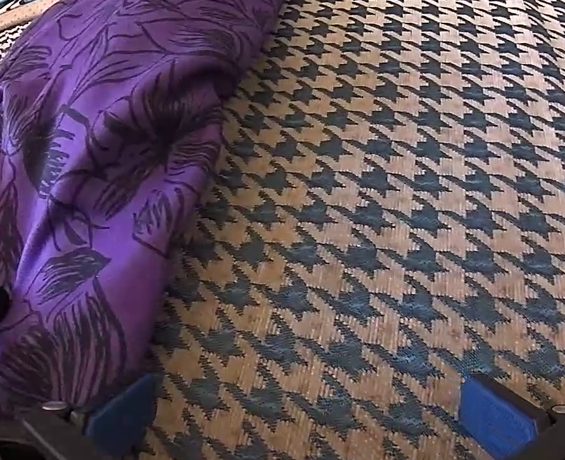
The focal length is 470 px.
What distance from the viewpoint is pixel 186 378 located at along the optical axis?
0.172 metres

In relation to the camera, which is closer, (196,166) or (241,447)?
(241,447)

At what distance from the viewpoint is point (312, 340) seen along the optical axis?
17.2 cm

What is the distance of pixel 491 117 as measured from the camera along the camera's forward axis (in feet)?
0.735

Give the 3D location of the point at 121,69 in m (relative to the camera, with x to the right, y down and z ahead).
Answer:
(-0.085, -0.085, 0.230)

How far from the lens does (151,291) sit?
0.579 feet

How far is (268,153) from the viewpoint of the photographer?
246 millimetres

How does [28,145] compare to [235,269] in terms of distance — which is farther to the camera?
[28,145]

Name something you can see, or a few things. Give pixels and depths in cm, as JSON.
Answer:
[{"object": "garment", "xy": [102, 132], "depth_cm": 20.9}]

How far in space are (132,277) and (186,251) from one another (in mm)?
41

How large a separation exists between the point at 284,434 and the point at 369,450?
0.030 m

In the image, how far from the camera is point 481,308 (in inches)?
6.43

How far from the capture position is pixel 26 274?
0.667 ft

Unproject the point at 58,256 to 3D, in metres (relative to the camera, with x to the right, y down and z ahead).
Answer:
(-0.104, 0.011, 0.202)

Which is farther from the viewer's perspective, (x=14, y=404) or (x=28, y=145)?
(x=28, y=145)

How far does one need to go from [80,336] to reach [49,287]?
0.139 feet

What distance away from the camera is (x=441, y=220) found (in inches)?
7.68

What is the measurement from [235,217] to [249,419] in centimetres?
9.8
